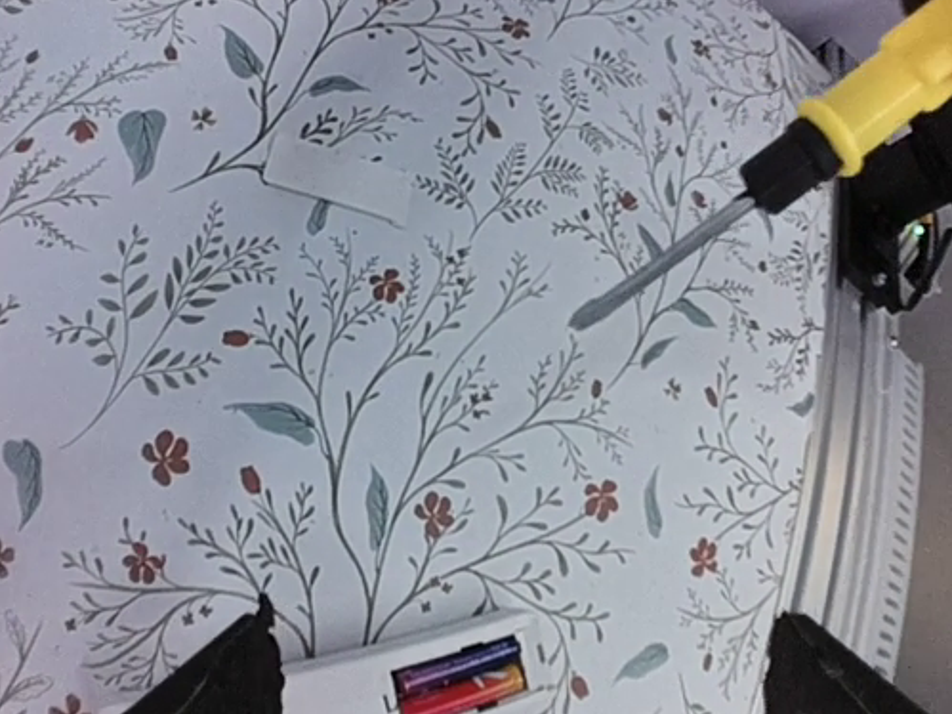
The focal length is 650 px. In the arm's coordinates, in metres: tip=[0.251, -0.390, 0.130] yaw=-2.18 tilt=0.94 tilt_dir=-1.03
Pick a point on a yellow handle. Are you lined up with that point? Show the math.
Yellow handle: pixel (922, 63)
Spot straight below the gripper: (336, 607)
Error right in the image: about 0.057 m
Error up in the image: about 0.101 m
Image right, in the arm's axes = (cos(yaw), sin(yaw)) = (cos(-2.18), sin(-2.18)) = (-0.572, -0.820)
Image up, in the arm's axes = (-sin(yaw), cos(yaw)) = (0.820, -0.572)
Move = error right * image right + error up * image up = 0.057 * (-0.572, -0.820) + 0.101 * (0.820, -0.572) = (0.050, -0.105) m
Goal = tip + move = (0.251, -0.390) + (0.050, -0.105) = (0.301, -0.495) m
Distance to move = sqrt(0.050^2 + (-0.105)^2) = 0.116 m
Lined up (within 0.02 m)? 0.116 >= 0.02, so no
